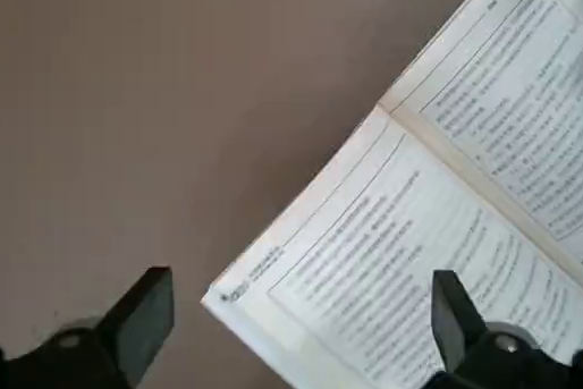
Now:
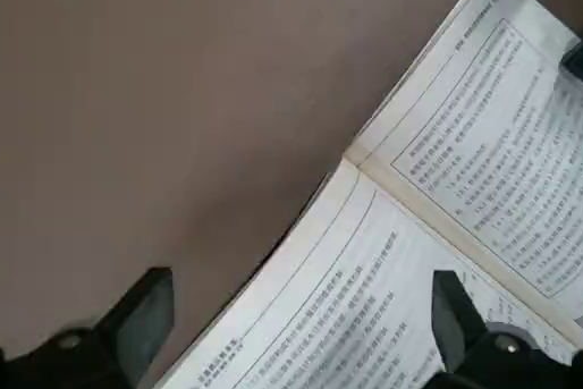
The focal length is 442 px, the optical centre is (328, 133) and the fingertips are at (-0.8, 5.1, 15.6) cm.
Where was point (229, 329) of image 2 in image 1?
[273, 238]
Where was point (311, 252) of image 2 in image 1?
[342, 182]
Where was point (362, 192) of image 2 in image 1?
[391, 135]
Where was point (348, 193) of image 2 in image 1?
[378, 135]
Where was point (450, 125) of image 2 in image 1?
[477, 79]
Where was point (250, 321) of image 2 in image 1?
[290, 233]
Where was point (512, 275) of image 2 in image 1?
[524, 217]
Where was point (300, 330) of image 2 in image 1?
[331, 243]
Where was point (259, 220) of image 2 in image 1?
[301, 155]
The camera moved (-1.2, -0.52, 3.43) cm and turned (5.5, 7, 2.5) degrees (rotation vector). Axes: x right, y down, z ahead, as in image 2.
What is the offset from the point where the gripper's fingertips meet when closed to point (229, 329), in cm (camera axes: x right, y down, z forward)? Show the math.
In image 1: (273, 238)
Lens distortion: small
Without the rotation = (273, 238) rotated by (-5.5, -7, -2.5) degrees = (220, 291)
Disparity in y = 291 - 329 = -38 px
Pixels from centre = 291 - 133 = 158 px
Depth = (focal length * move down - pixels from centre * move ahead) / disparity = (442 * (-0.52) - 158 * 3.43) / (-38) = (-229.84 - 541.94) / (-38) = -771.78 / (-38) = 20.3 cm
Right of the camera = (x - centre x) * depth / focal length = (229 - 328) * 20.3 / 442 = -4.5 cm
Down from the camera = (y - centre y) * depth / focal length = (329 - 133) * 20.3 / 442 = 9.0 cm
From the fingertips = (right, down, depth) - fingertips = (-4.5, 9.0, 20.3) - (-0.8, 5.1, 15.6) = (-3.7, 3.9, 4.7) cm
Between the fingers? no
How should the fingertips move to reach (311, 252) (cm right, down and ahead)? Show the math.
In image 1: (342, 182)
Lens distortion: small
Without the rotation = (342, 182) rotated by (-5.5, -7, -2.5) degrees = (291, 226)
Disparity in y = 226 - 252 = -26 px
Pixels from centre = 226 - 133 = 93 px
Depth = (focal length * move down - pixels from centre * move ahead) / disparity = (442 * (-0.52) - 93 * 3.43) / (-26) = (-229.84 - 318.99) / (-26) = -548.83 / (-26) = 21.1 cm
Right of the camera = (x - centre x) * depth / focal length = (311 - 328) * 21.1 / 442 = -0.8 cm
Down from the camera = (y - centre y) * depth / focal length = (252 - 133) * 21.1 / 442 = 5.7 cm
From the fingertips = (right, down, depth) - fingertips = (-0.8, 5.7, 21.1) - (-0.8, 5.1, 15.6) = (0.0, 0.6, 5.5) cm
Between the fingers? no
